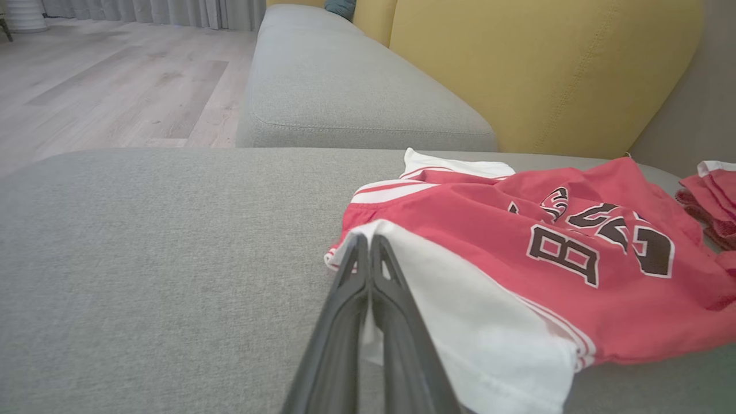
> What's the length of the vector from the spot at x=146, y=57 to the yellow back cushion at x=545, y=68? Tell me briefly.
Approximately 2.310m.
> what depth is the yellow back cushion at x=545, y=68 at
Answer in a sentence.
The yellow back cushion at x=545, y=68 sits about 0.559m away.
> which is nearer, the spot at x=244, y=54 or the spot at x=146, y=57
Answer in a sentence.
It's the spot at x=146, y=57.
